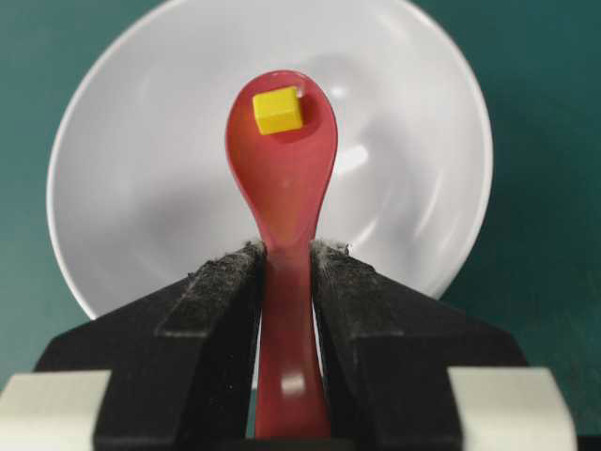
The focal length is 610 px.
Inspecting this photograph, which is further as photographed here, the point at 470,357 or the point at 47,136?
the point at 47,136

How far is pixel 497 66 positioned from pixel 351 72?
0.067 m

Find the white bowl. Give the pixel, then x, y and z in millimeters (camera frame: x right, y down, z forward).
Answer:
[142,188], at (-63, -19, 247)

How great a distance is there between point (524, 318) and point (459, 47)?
4.93 inches

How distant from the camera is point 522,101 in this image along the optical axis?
26.3 cm

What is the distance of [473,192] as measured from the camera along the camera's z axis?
0.197 m

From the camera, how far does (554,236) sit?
243 mm

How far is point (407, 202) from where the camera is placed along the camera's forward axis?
24.0 cm

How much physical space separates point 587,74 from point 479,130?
0.100 metres

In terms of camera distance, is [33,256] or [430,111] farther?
[33,256]

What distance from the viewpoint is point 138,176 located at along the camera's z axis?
0.812 ft

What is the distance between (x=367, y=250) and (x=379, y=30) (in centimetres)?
8.5

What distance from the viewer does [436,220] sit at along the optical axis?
219 mm

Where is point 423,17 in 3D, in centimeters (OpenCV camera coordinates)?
(4.4, -7.5, 21.1)

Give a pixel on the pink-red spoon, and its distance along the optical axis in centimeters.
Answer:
(284, 197), 17.6 centimeters

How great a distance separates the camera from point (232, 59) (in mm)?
257

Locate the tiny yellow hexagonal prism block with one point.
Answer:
(277,112)

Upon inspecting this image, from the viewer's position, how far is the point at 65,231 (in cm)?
20.9

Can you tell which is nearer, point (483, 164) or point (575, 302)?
point (483, 164)

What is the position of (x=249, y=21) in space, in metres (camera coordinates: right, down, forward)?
(-0.019, -0.087, 0.249)
